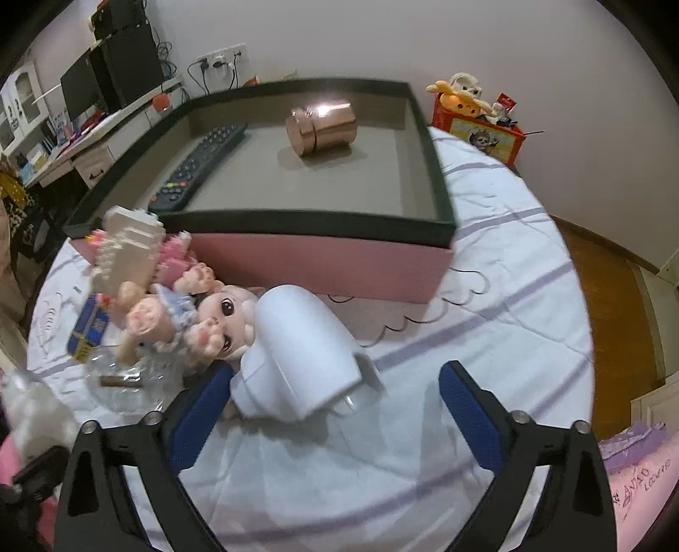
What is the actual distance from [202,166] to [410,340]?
0.225 metres

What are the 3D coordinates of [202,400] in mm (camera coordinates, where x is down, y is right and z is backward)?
(39, -48, -80)

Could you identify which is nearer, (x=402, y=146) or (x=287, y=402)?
(x=287, y=402)

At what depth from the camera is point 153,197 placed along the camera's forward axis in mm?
186

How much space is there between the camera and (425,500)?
0.288 ft

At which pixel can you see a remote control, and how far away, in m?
[199, 166], 0.201 m

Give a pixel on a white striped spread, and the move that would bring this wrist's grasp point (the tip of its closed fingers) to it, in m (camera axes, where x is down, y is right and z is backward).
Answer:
(487, 339), offset (-0.009, 0.085, 0.002)

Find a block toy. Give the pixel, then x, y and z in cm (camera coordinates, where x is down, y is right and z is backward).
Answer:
(127, 251), at (-1.7, -8.7, -8.3)

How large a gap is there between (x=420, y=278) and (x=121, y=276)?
14.0cm

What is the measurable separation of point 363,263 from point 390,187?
0.332ft

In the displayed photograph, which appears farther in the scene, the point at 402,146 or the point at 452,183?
the point at 402,146

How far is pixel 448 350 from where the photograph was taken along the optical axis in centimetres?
12.7

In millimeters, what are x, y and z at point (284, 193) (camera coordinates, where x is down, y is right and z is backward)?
(-76, -39, -191)

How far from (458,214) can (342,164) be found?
0.106 metres

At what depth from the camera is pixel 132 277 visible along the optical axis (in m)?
0.088

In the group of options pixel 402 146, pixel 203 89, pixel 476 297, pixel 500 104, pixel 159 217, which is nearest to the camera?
pixel 159 217

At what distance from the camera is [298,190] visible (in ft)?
0.631

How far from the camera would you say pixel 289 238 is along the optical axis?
4.43 inches

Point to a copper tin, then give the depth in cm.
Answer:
[322, 127], 19.0 cm

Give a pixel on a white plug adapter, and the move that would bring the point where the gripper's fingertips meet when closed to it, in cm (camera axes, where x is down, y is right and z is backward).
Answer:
(296, 361), offset (-1.4, -1.3, 4.7)

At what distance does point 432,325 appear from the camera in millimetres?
135

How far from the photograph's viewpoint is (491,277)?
0.483 ft

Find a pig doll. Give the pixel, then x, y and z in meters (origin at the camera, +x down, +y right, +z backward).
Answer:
(211,319), at (0.011, -0.049, -0.097)
